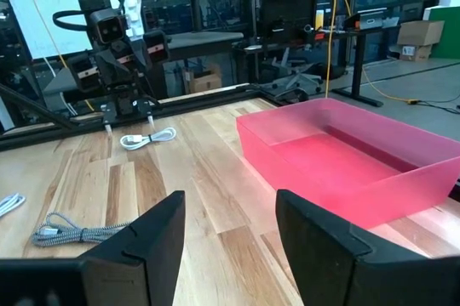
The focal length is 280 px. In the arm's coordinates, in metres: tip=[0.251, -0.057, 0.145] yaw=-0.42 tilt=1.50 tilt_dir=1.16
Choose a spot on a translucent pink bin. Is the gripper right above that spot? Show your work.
Translucent pink bin: at (356, 161)
Spot straight below the gripper: below the image
Gap right in the image ≈ 0.204 m
Gap up in the image ≈ 0.295 m
Image right, in the arm's axes = (cos(yaw), sin(yaw)) = (cos(-0.42), sin(-0.42)) = (0.913, -0.408)
Image up, in the arm's axes = (-sin(yaw), cos(yaw)) = (0.408, 0.913)
Move = gap right * image right + gap up * image up = 0.204 * (0.913, -0.408) + 0.295 * (0.408, 0.913) = (0.307, 0.186) m
Target = tip + move = (0.251, -0.057) + (0.307, 0.186) = (0.558, 0.129) m
Length of the move = sqrt(0.307^2 + 0.186^2) = 0.359 m
Lined up (within 0.02 m)? 0.359 >= 0.02, so no
